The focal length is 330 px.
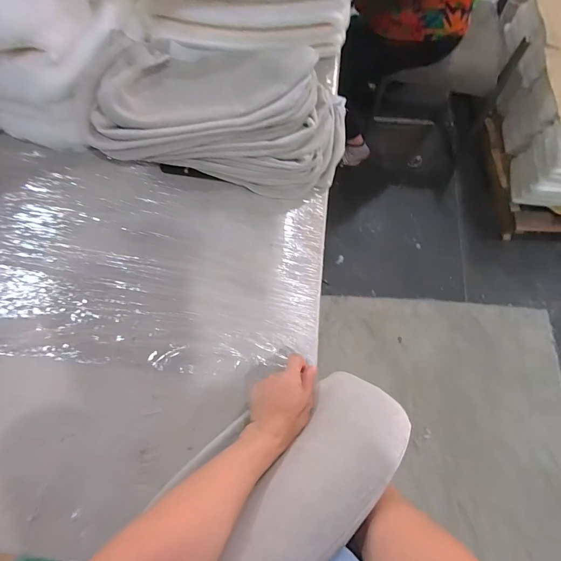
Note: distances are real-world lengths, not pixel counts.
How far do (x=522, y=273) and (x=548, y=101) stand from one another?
65.2cm

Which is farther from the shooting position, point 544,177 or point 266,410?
point 544,177

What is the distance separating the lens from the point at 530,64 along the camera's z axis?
131.9cm

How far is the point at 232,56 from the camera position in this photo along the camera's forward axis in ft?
2.198

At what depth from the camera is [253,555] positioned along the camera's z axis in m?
0.351

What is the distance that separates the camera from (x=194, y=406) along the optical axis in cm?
56.3

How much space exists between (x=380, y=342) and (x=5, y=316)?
46.92 inches

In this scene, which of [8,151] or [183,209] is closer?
[183,209]

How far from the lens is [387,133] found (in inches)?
65.61

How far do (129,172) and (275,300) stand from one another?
447mm

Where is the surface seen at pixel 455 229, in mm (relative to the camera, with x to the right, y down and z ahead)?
(791, -230, 1481)

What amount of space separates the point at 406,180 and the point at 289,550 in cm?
165.8

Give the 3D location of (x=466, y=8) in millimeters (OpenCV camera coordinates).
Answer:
(589, -860, 1036)

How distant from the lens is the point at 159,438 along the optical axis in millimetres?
549

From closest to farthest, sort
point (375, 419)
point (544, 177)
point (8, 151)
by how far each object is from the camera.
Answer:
point (375, 419)
point (8, 151)
point (544, 177)

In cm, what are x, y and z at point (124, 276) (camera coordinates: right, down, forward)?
(-31.1, -0.8, 65.4)

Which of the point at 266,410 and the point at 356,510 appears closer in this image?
the point at 356,510

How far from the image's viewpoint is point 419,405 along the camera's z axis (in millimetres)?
1273

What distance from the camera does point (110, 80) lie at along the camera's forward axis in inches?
23.13

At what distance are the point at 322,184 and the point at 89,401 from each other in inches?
23.75

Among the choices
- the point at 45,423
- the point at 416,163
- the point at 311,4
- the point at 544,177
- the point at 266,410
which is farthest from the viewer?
the point at 416,163

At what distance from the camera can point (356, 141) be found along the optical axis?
59.20 inches

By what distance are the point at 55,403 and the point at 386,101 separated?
1716 mm
